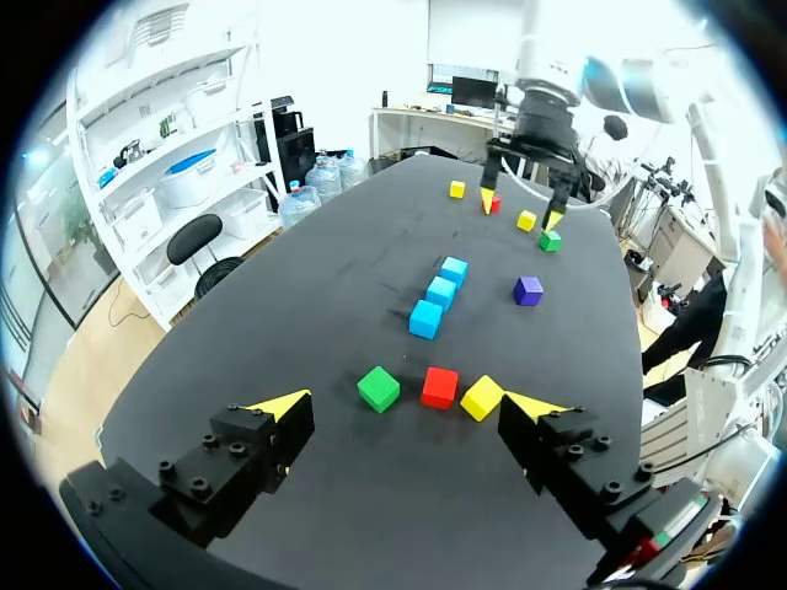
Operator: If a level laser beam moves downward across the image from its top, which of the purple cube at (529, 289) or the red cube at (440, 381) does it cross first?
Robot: the purple cube
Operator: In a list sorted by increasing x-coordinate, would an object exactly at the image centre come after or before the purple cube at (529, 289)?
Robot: before
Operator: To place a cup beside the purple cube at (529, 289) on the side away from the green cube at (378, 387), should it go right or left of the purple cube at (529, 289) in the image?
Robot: right
